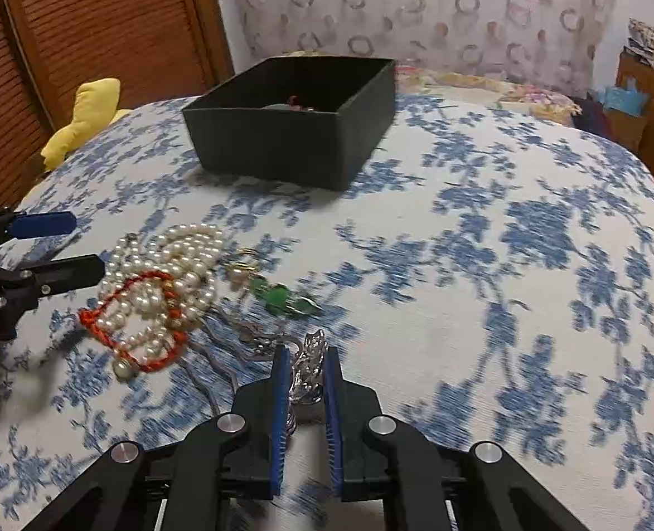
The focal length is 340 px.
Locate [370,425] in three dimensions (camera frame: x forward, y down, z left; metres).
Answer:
(0.078, 0.039, -0.011)

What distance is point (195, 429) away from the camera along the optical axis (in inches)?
2.83

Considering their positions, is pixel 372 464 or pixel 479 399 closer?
pixel 372 464

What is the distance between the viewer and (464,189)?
0.21 meters

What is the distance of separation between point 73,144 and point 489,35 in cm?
200.9

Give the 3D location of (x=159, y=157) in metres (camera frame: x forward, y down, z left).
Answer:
(0.295, -0.106, 0.161)

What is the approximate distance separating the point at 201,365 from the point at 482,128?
290mm

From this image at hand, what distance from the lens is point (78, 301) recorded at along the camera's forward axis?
0.595ft

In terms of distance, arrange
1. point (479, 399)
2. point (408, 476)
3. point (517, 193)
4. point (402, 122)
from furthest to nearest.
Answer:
point (402, 122), point (517, 193), point (479, 399), point (408, 476)

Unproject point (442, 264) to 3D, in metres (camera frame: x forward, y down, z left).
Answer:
(0.173, -0.001, -0.060)

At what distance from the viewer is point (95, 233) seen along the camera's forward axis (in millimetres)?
228

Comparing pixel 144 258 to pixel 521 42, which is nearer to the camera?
pixel 144 258

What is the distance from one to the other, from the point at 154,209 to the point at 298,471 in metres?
0.21

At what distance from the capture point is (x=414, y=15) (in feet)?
5.01

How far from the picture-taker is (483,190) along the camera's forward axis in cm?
21.1

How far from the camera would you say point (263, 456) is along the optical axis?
71mm

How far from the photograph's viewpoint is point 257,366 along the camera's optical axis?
5.73 inches

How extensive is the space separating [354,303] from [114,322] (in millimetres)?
134

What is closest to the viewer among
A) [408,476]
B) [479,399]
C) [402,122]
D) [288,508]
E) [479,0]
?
[408,476]

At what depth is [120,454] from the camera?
0.195 feet

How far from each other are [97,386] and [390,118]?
0.28 meters

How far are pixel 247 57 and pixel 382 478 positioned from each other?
2536 millimetres

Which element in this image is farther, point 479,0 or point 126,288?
point 479,0
